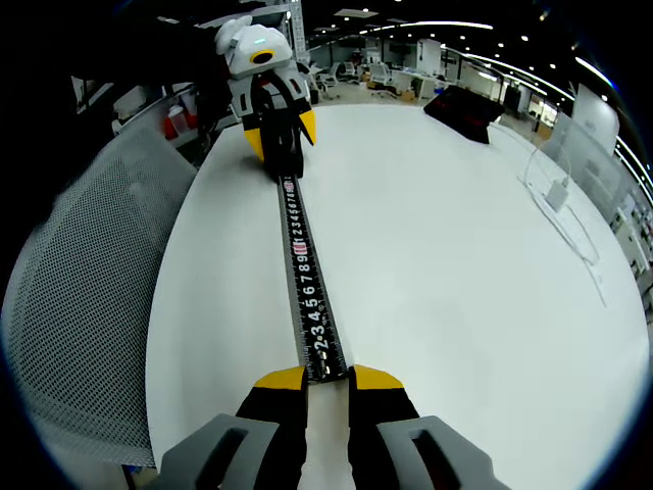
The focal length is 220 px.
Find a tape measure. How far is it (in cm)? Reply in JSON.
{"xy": [316, 332], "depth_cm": 13.4}
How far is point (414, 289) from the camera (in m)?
0.159
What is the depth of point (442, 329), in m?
0.138
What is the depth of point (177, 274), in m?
0.182
